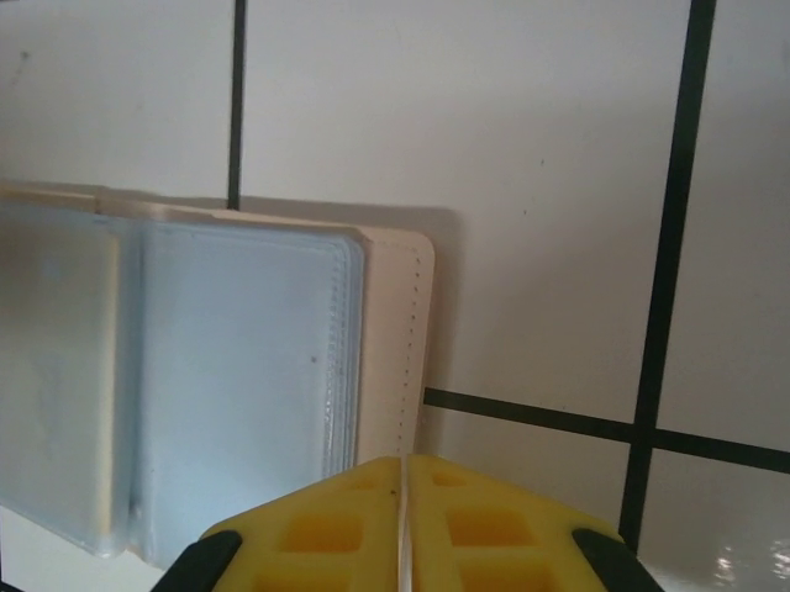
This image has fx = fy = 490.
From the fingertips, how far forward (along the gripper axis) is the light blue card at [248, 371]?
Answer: Around 30 mm forward.
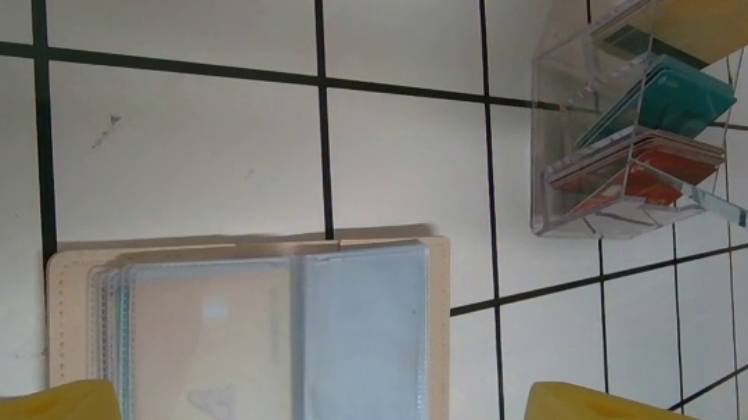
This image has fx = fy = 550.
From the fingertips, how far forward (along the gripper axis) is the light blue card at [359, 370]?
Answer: Around 89 mm forward.
